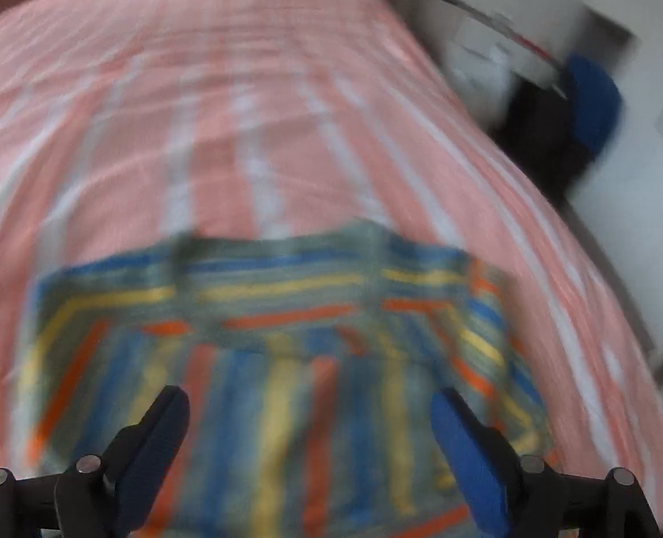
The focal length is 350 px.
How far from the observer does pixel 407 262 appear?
0.305 m

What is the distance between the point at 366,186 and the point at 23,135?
423 millimetres

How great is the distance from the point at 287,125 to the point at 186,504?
413 mm

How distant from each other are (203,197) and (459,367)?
9.96 inches

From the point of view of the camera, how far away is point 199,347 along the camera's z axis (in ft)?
0.678

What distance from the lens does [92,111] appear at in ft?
1.127

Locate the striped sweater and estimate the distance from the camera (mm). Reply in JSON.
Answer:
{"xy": [288, 433], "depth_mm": 188}

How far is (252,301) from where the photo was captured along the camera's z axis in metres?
0.241

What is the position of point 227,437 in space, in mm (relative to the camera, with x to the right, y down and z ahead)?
(-57, 93, 175)

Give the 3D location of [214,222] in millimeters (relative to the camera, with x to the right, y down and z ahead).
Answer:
(-95, -39, 277)

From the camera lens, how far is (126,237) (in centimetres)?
24.1

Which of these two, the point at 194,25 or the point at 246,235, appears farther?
the point at 194,25

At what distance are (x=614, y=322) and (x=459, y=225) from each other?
0.911ft

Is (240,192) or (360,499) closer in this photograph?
(360,499)

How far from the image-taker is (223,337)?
0.217 metres

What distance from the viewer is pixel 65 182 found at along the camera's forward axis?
0.838 ft

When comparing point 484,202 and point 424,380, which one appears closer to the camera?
point 424,380

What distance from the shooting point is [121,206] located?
0.258 metres
